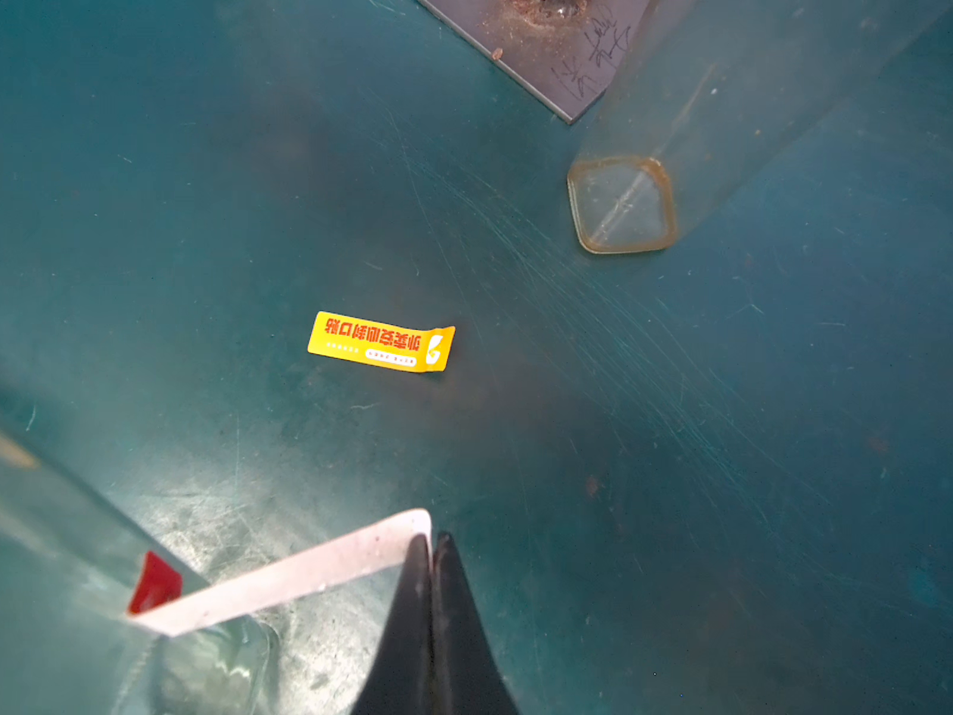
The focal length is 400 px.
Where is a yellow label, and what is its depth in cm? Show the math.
Position in the image: (349, 338)
Edges: (311, 335), (448, 351)
Apparent span = sqrt((448 - 311)^2 + (351 - 335)^2) = 138 px
True span: about 7.3 cm
Distance from the camera = focal length * true span / apparent span = 400 * 7.3 / 138 = 21.2 cm
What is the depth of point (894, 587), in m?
0.177
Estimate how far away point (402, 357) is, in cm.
20.7
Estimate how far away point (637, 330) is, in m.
0.210
